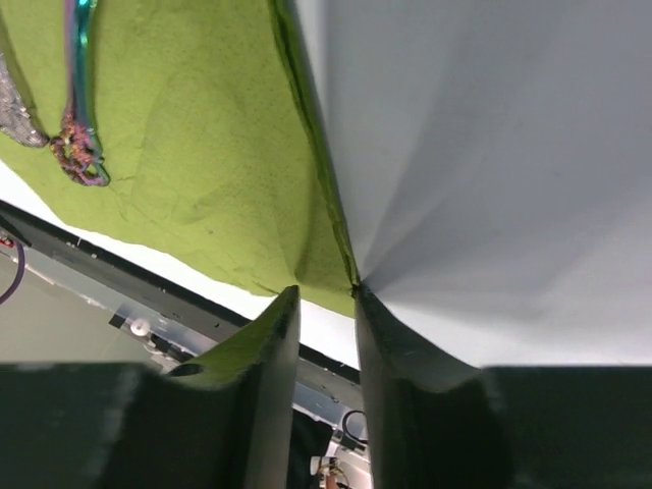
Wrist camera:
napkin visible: YES.
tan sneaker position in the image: Not in the image.
